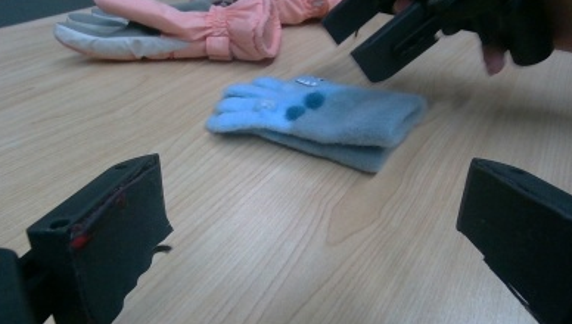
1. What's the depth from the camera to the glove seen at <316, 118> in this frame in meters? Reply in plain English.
Approximately 0.203 meters.
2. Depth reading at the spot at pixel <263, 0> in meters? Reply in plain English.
Looks like 0.305 meters.
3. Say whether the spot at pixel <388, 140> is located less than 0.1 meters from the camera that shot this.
no
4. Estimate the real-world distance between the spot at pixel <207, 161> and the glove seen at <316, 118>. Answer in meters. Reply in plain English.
That's roughly 0.074 meters.
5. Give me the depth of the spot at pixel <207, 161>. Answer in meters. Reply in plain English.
It's 0.202 meters away.
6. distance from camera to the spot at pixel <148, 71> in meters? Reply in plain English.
The camera is 0.296 meters from the spot at pixel <148, 71>.
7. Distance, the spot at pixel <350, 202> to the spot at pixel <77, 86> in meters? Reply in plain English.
Around 0.252 meters, point to point.
